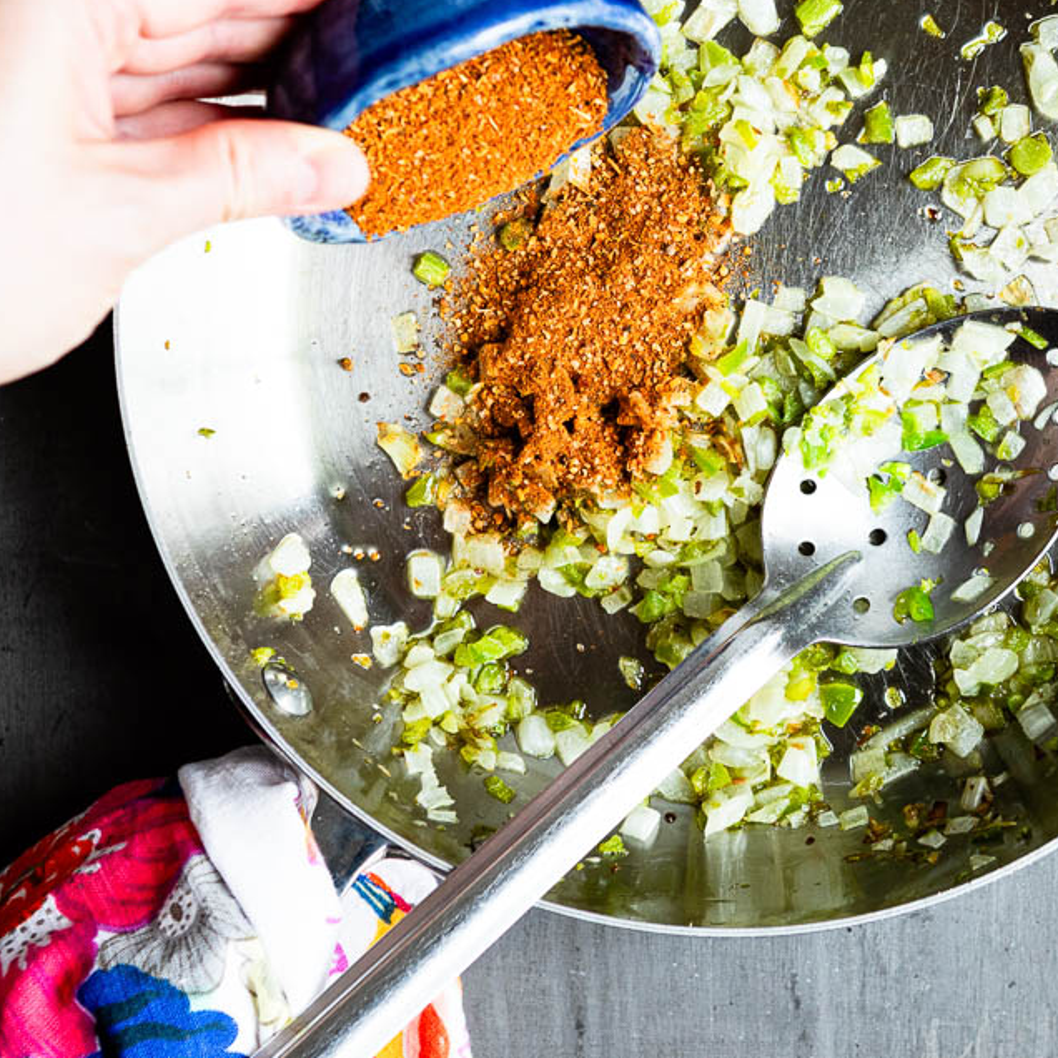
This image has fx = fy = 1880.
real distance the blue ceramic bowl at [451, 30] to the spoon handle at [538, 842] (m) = 0.168
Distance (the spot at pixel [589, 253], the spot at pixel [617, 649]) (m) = 0.102
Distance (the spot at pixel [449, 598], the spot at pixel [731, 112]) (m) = 0.142
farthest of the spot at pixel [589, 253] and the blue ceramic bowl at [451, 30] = spot at pixel [589, 253]
